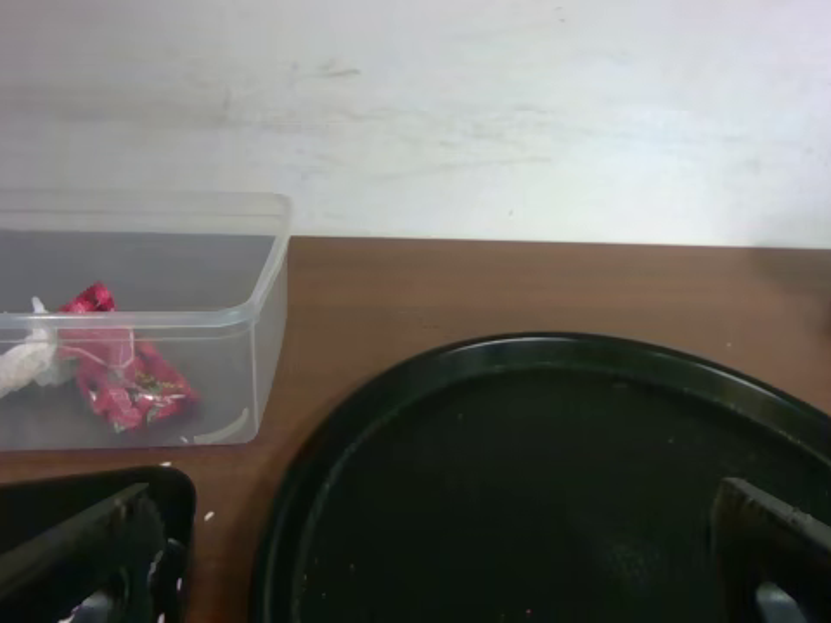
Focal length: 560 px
- the round black tray @ 499,487 side-to-side offset from the jaws: 0.033 m right
- the round black tray @ 499,487 along-axis offset from fingertips: 0.174 m
